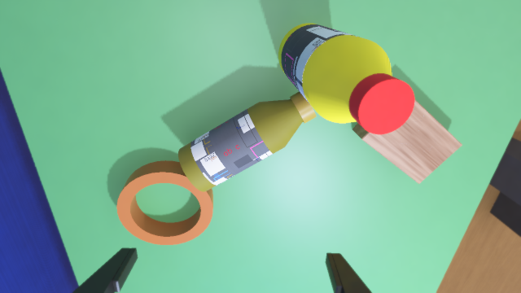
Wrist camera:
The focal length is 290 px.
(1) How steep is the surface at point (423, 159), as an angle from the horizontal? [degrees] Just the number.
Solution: 0
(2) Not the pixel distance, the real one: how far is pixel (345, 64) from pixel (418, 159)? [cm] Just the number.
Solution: 21.7
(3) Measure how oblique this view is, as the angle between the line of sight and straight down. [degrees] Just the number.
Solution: 28
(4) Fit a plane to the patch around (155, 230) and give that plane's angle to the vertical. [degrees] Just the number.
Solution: 1
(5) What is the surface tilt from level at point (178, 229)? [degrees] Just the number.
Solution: 90
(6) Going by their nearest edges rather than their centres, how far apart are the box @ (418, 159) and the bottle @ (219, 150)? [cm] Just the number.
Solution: 6.1
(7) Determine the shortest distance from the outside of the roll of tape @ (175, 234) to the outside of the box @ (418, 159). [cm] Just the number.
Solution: 17.6
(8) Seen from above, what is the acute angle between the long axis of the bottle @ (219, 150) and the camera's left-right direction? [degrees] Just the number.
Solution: 30
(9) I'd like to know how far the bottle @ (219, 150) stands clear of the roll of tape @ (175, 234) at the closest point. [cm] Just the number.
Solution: 0.6
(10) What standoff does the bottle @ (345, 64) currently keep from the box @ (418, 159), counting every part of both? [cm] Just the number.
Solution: 7.0
